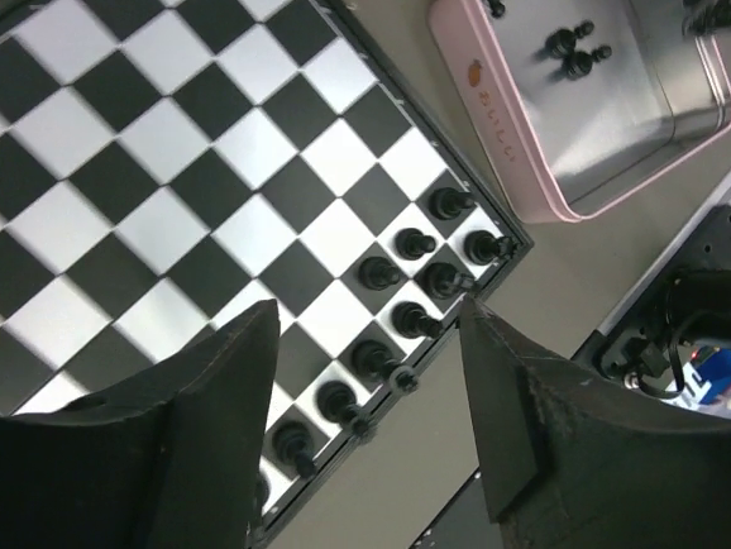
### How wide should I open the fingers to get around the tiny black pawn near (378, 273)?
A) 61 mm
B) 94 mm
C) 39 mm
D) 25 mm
D

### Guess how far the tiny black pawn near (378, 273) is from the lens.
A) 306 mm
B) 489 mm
A

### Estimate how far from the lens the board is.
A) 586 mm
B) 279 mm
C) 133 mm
B

